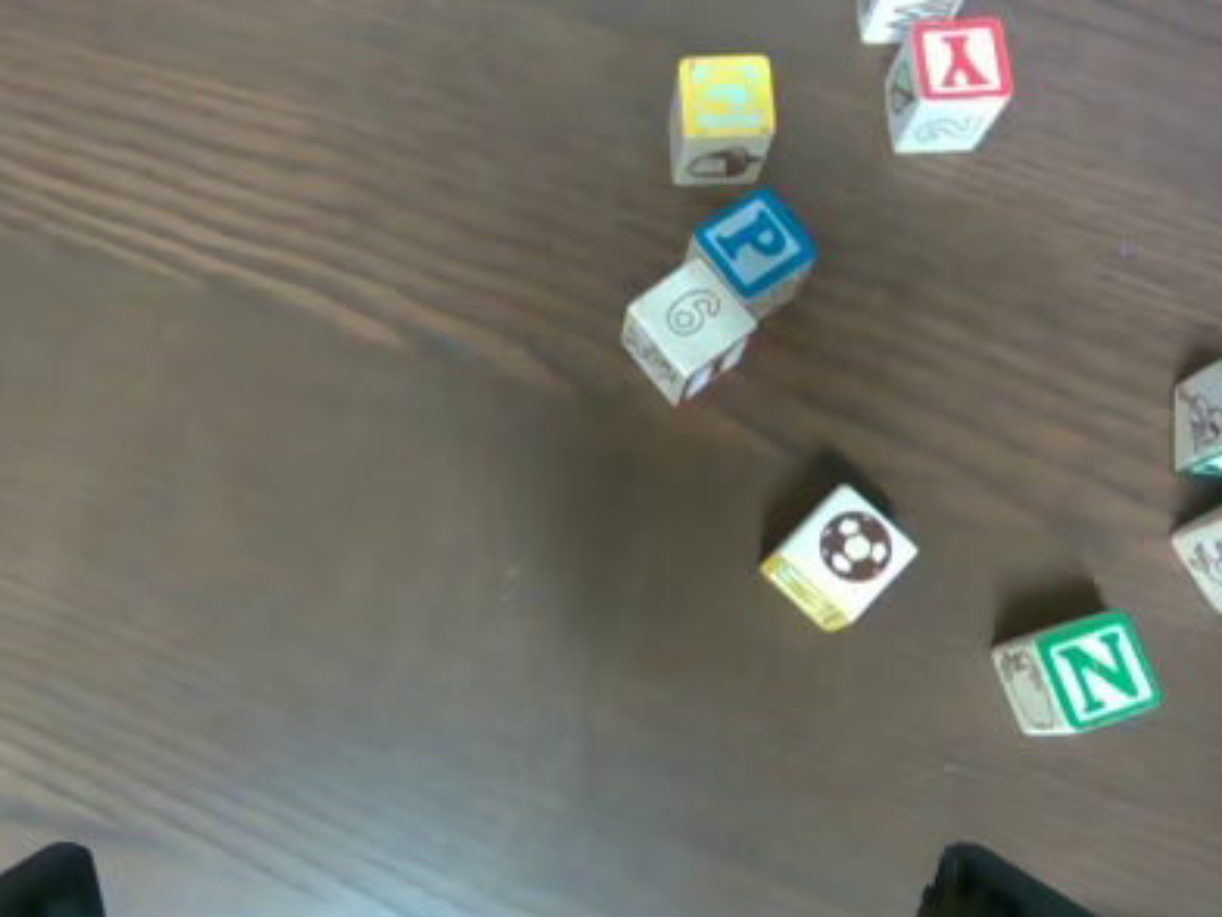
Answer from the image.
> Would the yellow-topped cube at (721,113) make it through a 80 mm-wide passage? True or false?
true
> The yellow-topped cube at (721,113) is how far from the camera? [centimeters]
33.4 cm
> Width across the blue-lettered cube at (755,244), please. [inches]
1.4 in
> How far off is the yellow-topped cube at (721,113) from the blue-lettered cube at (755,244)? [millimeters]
48 mm
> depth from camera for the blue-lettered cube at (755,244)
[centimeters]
32.4 cm
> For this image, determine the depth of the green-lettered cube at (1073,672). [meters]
0.293 m
